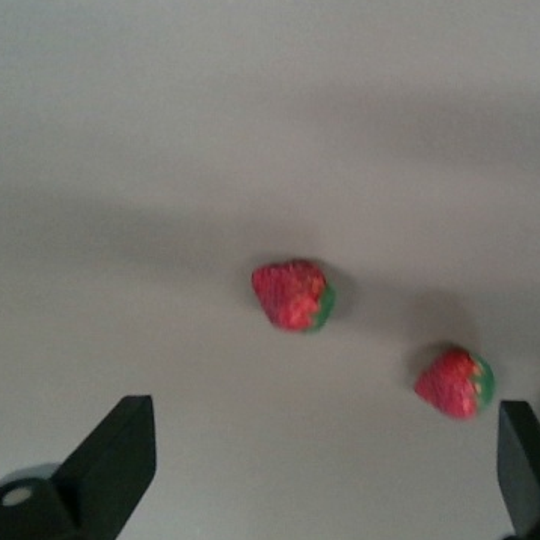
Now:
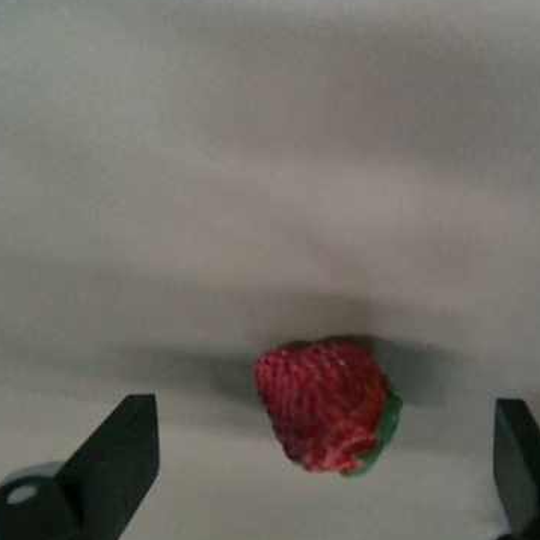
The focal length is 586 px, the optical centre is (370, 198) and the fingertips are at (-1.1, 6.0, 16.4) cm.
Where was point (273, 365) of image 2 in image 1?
[262, 275]
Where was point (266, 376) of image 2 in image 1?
[257, 280]
